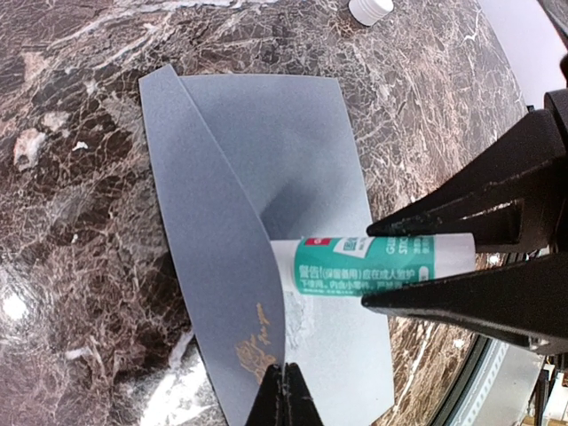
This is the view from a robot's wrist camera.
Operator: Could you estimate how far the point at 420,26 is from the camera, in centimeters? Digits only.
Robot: 22.5
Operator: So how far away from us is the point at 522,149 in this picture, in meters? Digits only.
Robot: 0.064
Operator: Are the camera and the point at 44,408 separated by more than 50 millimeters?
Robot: Yes
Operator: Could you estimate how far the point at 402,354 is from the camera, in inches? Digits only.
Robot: 7.2
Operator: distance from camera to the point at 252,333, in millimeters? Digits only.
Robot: 99
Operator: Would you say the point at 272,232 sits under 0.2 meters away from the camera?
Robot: Yes
